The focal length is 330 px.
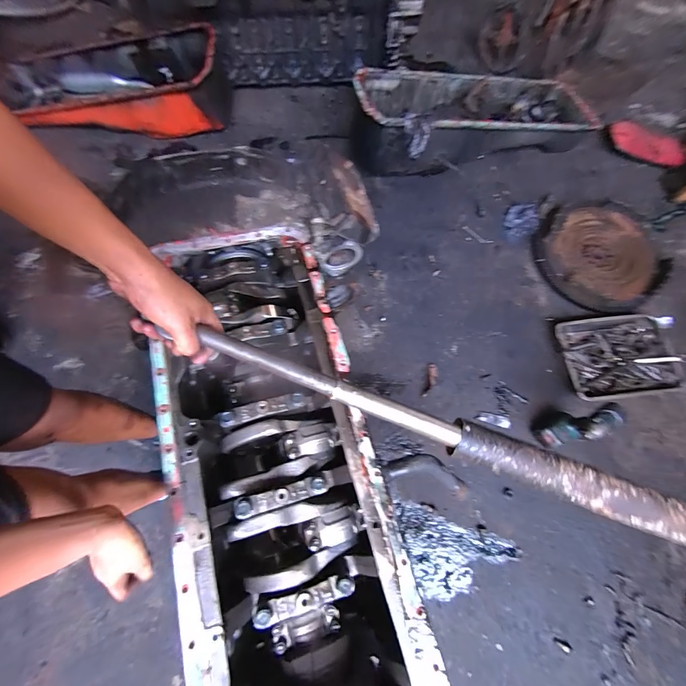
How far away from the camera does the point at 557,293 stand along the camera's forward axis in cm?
132.9

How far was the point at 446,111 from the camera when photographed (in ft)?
5.08

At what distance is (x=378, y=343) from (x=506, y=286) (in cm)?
59.0

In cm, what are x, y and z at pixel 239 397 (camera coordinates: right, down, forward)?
(-24.2, 12.8, 77.0)

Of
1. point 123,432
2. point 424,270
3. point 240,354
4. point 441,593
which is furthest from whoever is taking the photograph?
point 424,270

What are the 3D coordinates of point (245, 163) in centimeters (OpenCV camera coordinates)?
(-19.6, -35.9, 66.1)

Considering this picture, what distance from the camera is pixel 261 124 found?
5.716 feet

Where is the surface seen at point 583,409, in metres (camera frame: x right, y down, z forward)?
(0.824, 0.228, 1.130)

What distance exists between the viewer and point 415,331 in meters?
1.28

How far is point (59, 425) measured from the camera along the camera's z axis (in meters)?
0.63

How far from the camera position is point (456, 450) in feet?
1.24

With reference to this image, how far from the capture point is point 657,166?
5.112 feet

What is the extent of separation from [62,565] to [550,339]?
1.46 meters

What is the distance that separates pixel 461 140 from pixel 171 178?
4.007 feet

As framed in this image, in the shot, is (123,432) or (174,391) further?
(123,432)

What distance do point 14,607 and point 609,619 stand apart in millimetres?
1772

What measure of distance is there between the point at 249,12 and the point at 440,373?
5.966ft

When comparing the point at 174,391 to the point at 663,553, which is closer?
the point at 174,391

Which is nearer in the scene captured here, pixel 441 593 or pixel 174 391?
pixel 174 391

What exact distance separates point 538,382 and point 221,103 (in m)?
1.90

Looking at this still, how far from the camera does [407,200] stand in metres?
1.54

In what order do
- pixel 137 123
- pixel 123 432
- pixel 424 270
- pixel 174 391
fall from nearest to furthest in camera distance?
pixel 174 391, pixel 123 432, pixel 424 270, pixel 137 123

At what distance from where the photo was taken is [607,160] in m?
1.62
